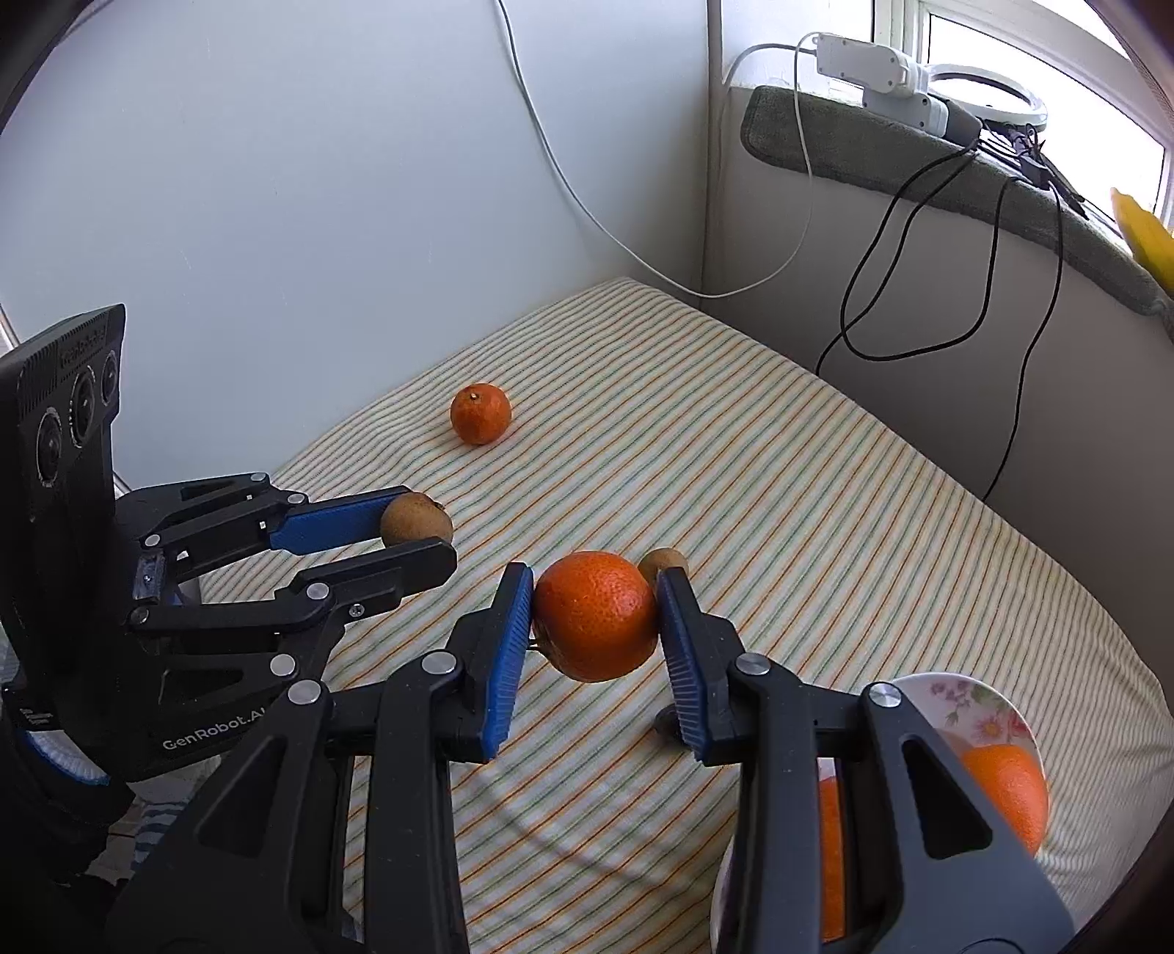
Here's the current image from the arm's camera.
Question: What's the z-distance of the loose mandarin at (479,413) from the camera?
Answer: 26.8 centimeters

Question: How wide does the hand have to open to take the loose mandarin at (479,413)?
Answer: 3.9 centimeters

